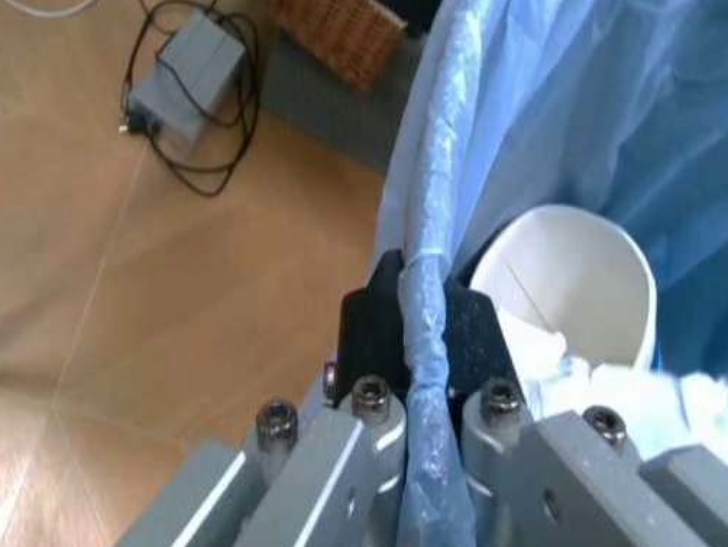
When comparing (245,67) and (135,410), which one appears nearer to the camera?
(135,410)

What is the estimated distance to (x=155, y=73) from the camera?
0.980 meters

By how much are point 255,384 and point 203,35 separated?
23.88 inches

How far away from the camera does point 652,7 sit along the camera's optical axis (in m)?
0.167

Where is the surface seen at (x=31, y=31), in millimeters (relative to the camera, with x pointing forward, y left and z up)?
(950, 671, 366)

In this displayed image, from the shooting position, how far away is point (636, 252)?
0.187 meters

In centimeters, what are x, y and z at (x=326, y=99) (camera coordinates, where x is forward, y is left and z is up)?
(107.4, 8.5, 29.8)

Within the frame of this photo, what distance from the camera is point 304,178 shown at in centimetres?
110.0

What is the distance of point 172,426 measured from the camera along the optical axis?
804 mm

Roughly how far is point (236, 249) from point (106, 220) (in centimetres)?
24.0

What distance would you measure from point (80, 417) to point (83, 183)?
337mm

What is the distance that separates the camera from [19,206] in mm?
826

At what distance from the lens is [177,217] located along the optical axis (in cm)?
93.8

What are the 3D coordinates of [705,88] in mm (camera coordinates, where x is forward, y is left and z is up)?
(181, -134, 54)

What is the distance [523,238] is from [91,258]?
849mm

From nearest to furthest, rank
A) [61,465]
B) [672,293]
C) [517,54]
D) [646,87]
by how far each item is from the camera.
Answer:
1. [517,54]
2. [646,87]
3. [672,293]
4. [61,465]

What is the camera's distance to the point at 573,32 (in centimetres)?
16.9

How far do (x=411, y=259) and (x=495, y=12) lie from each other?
0.223ft

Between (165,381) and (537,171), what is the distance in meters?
0.771

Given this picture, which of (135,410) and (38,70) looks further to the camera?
(38,70)

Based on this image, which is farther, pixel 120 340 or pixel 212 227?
pixel 212 227

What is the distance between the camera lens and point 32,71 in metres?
0.922

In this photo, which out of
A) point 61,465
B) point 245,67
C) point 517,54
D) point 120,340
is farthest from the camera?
point 245,67
